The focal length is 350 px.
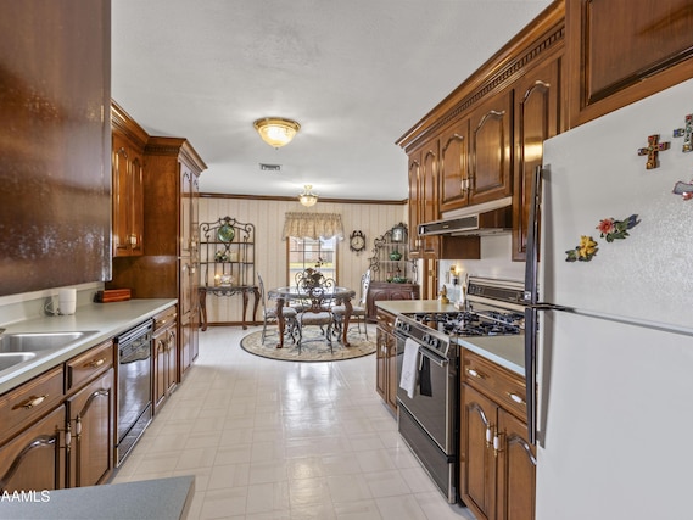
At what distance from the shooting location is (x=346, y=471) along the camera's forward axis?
2.22 m

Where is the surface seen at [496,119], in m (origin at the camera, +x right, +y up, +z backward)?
(0.89, 0.84, -2.16)

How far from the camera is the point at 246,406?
313cm

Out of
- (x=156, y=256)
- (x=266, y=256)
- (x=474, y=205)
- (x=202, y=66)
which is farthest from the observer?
(x=266, y=256)

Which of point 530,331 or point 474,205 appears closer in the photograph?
point 530,331

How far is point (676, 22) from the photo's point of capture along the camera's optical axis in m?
0.89

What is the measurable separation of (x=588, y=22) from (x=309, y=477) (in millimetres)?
2512

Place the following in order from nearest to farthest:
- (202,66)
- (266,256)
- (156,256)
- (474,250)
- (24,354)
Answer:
(24,354) < (202,66) < (474,250) < (156,256) < (266,256)

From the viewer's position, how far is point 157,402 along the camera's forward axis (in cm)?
285

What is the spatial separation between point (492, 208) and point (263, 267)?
5.03 m

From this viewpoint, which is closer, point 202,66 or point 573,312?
point 573,312

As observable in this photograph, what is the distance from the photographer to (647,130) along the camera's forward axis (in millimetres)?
833

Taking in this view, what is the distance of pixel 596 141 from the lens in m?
0.95

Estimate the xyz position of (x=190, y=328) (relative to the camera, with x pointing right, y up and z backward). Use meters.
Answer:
(-1.82, -0.79, -4.04)

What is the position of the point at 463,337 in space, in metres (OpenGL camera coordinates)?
(0.61, -0.41, -1.88)

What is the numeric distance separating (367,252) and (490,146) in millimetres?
4913

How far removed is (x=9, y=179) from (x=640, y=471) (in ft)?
4.08

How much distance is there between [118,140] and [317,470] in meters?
2.85

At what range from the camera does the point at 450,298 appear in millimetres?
3202

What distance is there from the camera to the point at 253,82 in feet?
7.20

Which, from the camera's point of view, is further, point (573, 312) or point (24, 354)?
point (24, 354)

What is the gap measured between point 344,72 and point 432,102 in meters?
0.78

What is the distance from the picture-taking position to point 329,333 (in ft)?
16.2
